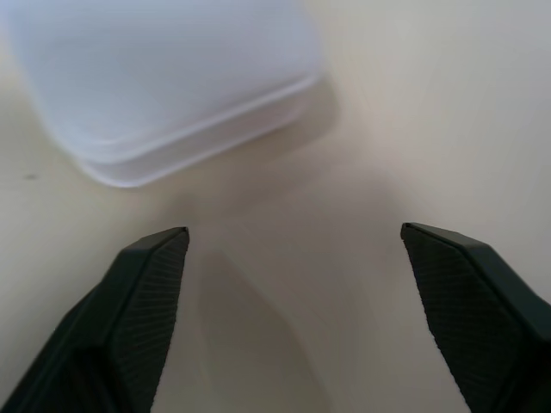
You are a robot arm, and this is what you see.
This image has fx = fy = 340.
**Which is further into the scene, pixel (446, 271) or pixel (256, 193)?**
pixel (256, 193)

**which is deeper pixel (83, 312) or pixel (279, 193)**
pixel (279, 193)

**need distance pixel (446, 271) to pixel (164, 268)
Report lengths in millimetres.**
65

**Taking depth into account, what's the distance between pixel (83, 312) and pixel (279, 193)? Report lengths in millimetres.**
76

